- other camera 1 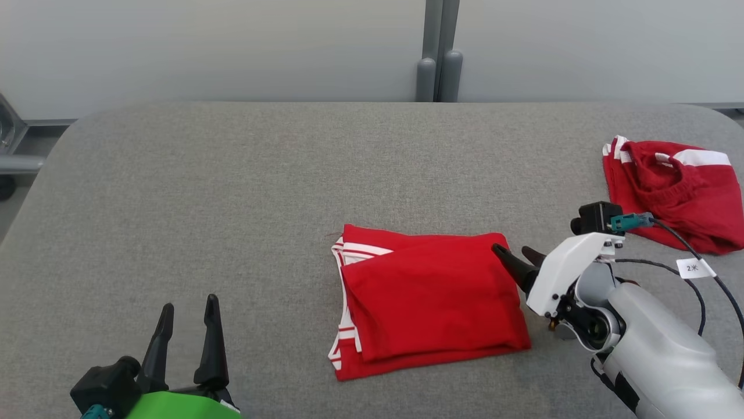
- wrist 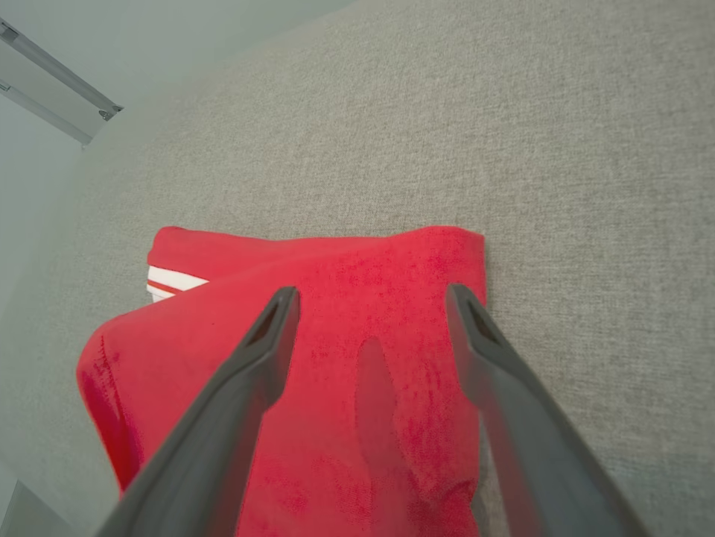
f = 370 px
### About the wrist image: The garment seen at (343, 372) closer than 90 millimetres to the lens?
no

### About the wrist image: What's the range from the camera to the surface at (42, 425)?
309 millimetres

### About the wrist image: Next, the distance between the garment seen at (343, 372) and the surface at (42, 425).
330 millimetres

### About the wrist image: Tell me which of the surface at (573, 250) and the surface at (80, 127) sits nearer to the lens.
the surface at (573, 250)

